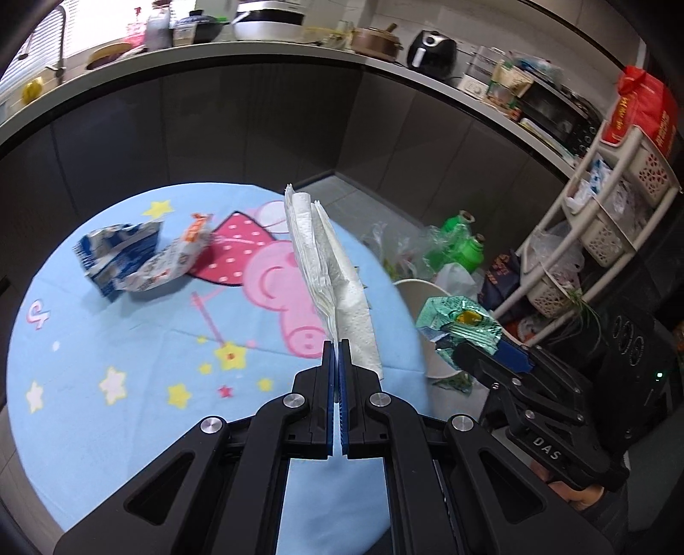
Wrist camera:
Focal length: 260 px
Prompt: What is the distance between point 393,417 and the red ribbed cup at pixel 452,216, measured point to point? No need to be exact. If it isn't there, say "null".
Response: null

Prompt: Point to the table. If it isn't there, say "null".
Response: 128,342

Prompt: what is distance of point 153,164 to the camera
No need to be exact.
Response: 24 inches

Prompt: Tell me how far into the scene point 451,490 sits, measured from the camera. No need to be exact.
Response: 2 inches

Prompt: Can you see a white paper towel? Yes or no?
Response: yes

